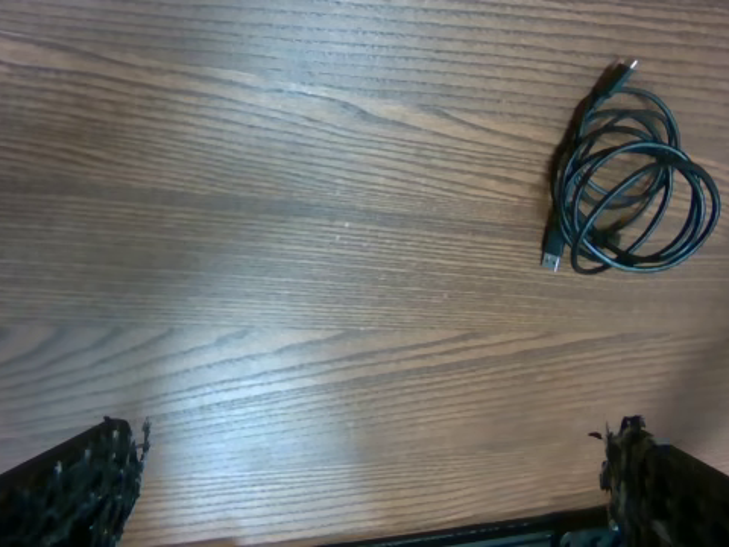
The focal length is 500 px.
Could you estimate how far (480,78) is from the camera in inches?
12.97

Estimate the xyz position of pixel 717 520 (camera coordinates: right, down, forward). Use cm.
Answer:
(4.9, 3.4, 6.6)

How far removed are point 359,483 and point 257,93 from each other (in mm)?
315

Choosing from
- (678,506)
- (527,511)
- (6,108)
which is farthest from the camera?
(527,511)

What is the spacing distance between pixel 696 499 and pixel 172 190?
0.967ft

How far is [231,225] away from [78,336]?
0.118 m

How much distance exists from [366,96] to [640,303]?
310mm

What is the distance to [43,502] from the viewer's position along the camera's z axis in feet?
0.235

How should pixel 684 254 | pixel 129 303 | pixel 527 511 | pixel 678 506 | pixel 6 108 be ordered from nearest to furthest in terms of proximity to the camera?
1. pixel 678 506
2. pixel 6 108
3. pixel 129 303
4. pixel 684 254
5. pixel 527 511

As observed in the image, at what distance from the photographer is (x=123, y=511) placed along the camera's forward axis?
9.4 cm

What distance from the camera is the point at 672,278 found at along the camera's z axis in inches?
17.24

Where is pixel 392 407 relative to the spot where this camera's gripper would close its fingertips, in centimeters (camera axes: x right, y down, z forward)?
(2.1, 7.5, 30.4)

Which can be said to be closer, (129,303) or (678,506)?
(678,506)

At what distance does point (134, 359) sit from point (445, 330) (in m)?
0.224

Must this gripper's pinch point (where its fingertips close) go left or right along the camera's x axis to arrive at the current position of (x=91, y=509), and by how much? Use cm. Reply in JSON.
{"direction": "left", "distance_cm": 4.8}

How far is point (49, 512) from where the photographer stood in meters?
0.073

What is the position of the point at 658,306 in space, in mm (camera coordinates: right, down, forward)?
(272, 30, 445)

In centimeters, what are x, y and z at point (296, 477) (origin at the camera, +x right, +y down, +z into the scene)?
(-5.4, 16.3, 39.6)

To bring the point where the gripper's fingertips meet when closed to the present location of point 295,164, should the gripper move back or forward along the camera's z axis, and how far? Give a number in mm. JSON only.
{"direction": "forward", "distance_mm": 220}

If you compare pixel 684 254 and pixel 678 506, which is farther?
pixel 684 254

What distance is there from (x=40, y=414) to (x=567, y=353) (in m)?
0.405

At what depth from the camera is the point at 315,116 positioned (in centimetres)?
30.9

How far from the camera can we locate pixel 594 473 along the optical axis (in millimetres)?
497

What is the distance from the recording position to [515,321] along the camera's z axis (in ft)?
1.327

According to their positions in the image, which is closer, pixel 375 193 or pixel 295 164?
pixel 295 164

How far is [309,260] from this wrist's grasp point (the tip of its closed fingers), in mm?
250

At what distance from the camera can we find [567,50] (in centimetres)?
34.0
